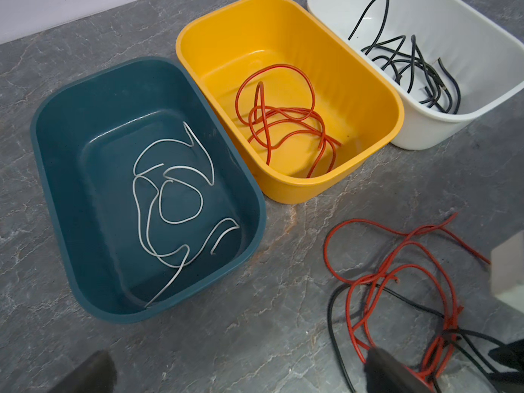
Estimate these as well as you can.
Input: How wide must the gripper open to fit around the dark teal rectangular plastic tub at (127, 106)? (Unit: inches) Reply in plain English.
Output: The dark teal rectangular plastic tub at (127, 106) is approximately 6.5 inches in width.
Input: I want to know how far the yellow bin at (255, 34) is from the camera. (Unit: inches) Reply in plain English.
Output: The distance between the lens and the yellow bin at (255, 34) is 13.7 inches.
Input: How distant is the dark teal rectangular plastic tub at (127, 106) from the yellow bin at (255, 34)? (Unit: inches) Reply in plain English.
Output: The distance separating the yellow bin at (255, 34) and the dark teal rectangular plastic tub at (127, 106) is roughly 7.7 inches.
